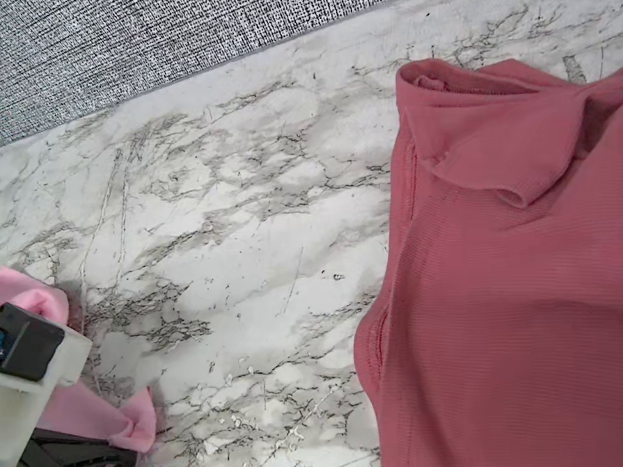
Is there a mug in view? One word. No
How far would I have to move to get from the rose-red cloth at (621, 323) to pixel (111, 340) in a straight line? Close to 38.3 cm.
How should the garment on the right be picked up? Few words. Gently pinch a raised fold.
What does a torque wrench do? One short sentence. It tightens a fastener to a set torque.
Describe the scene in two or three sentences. A rose-red ribbed garment lies folded on the right of a white and grey marble-patterned surface. Pink fabric and part of a gripper show at the lower left. A speckled grey surface runs along the top left.
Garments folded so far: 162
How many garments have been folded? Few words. 162 garments
